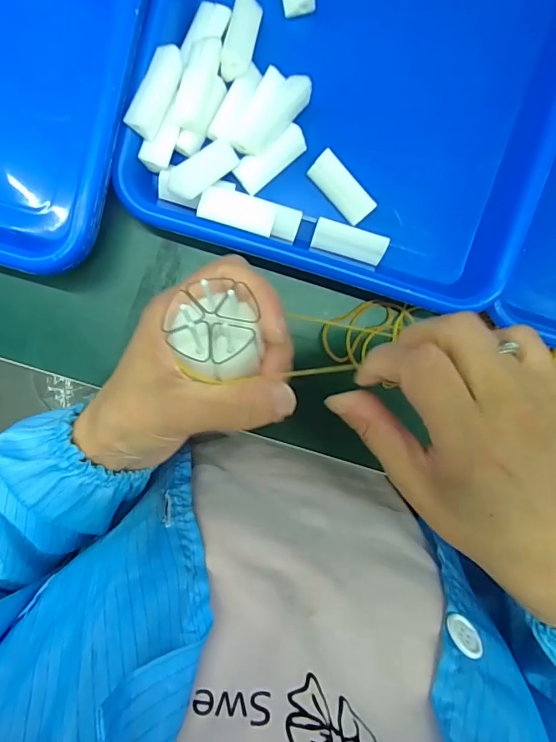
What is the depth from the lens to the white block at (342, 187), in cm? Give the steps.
Edges: (316, 159), (366, 217)
True span across the view: about 4.8 cm
Span in the image = sqrt((366 - 316)^2 + (217 - 159)^2) = 77 px
Focal length: about 430 px
Depth = focal length * true span / span in the image = 430 * 4.8 / 77 = 26.8 cm
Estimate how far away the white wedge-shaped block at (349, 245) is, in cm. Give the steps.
Edges: (313, 231), (385, 253)
True span across the view: about 4.8 cm
Span in the image = sqrt((385 - 313)^2 + (253 - 231)^2) = 75 px
Depth = focal length * true span / span in the image = 430 * 4.8 / 75 = 27.5 cm
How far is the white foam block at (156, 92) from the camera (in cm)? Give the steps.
Edges: (177, 47), (136, 133)
True span across the view: about 5.5 cm
Span in the image = sqrt((177 - 136)^2 + (133 - 47)^2) = 95 px
Depth = focal length * true span / span in the image = 430 * 5.5 / 95 = 24.9 cm
